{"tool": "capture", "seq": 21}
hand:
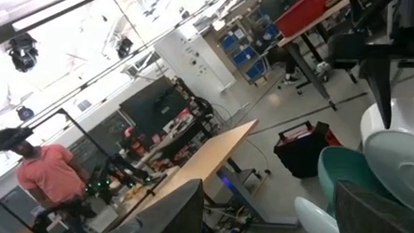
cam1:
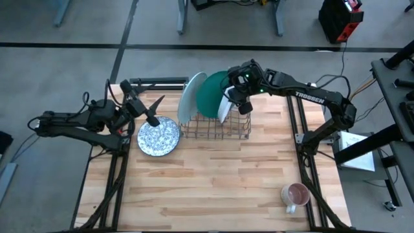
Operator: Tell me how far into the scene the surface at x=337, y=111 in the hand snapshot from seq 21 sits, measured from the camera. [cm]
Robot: 325
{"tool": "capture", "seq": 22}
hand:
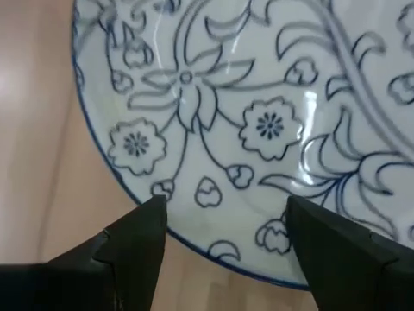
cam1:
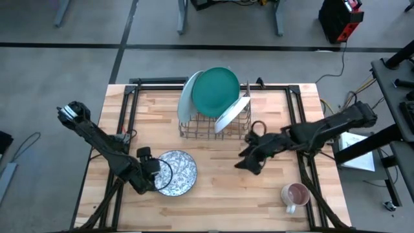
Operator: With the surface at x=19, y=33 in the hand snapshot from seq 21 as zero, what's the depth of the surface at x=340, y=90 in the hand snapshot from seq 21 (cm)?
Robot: 113
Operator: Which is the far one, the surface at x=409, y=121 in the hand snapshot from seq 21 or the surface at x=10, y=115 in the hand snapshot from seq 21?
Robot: surface at x=10, y=115 in the hand snapshot from seq 21
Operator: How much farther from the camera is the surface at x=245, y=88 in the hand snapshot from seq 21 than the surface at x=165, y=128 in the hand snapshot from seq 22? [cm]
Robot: 515
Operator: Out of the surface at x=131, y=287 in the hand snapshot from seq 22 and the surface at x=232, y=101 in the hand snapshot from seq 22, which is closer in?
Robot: surface at x=131, y=287 in the hand snapshot from seq 22
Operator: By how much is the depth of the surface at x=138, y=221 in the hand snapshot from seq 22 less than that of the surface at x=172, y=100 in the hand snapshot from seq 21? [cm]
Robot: 303
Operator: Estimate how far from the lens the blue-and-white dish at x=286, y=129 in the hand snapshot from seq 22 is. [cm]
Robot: 11
